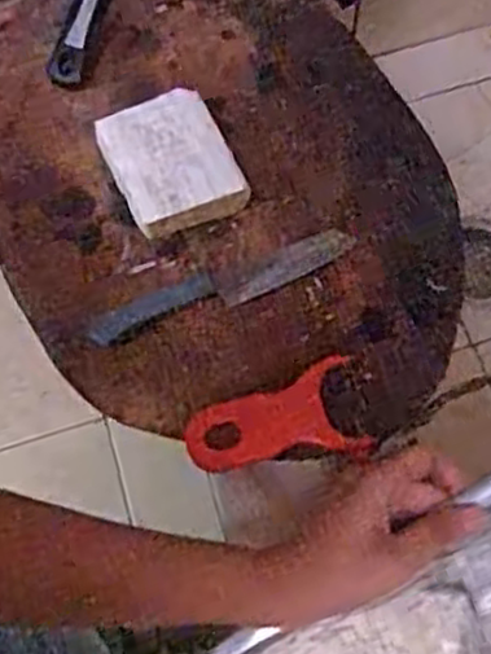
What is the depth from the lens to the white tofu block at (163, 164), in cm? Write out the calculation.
Edges: (143, 102), (202, 225)
True size parallel to the image plane ≈ 9.4 cm
Size in pixels = sqrt((202 - 143)^2 + (225 - 102)^2) = 136 px
Focal length ≈ 880 px
Distance = focal length * true size / size in pixels = 880 * 9.4 / 136 = 60.8 cm
